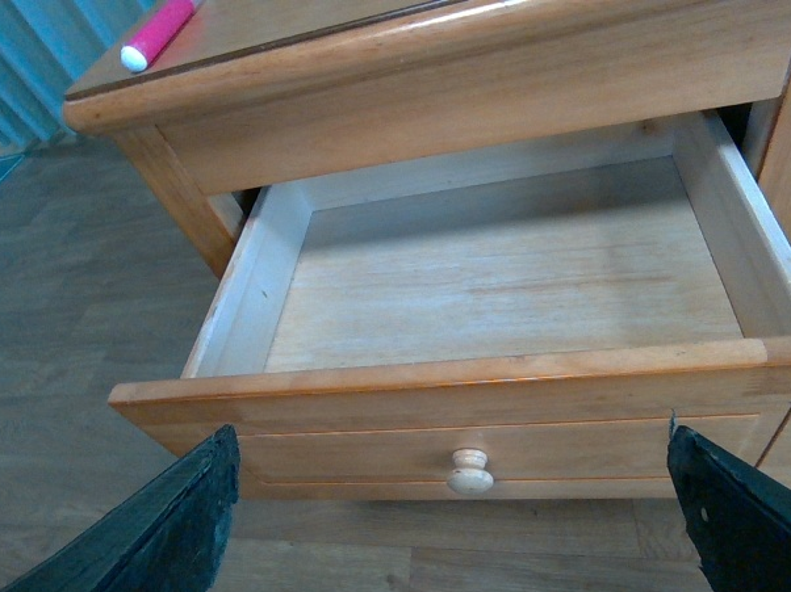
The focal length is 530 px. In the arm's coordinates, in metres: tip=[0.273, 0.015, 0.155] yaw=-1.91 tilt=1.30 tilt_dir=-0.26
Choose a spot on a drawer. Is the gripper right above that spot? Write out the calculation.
Drawer: at (505, 381)
Spot straight below the gripper: below the picture
Error right in the picture ≈ 0.010 m
Error up in the picture ≈ 0.087 m
Picture right, in the arm's axes = (cos(yaw), sin(yaw)) = (cos(-1.91), sin(-1.91)) = (-0.333, -0.943)
Picture up, in the arm's axes = (-sin(yaw), cos(yaw)) = (0.943, -0.333)
Move = error right × picture right + error up × picture up = 0.010 × (-0.333, -0.943) + 0.087 × (0.943, -0.333) = (0.079, -0.038) m
Target = tip + move = (0.273, 0.015) + (0.079, -0.038) = (0.352, -0.023) m
Length of the move = √(0.079² + (-0.038)²) = 0.088 m
Lined up (within 0.02 m)? 0.088 ≥ 0.02, so no
